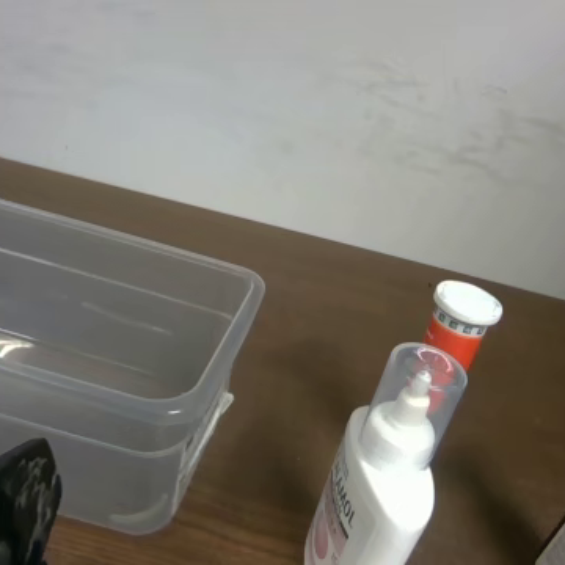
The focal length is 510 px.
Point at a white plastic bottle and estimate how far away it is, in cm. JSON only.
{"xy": [377, 499], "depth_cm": 19.2}
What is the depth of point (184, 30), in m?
0.54
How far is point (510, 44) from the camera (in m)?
0.51
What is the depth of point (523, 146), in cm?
55.2
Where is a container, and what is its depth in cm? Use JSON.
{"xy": [11, 324], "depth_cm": 35.5}
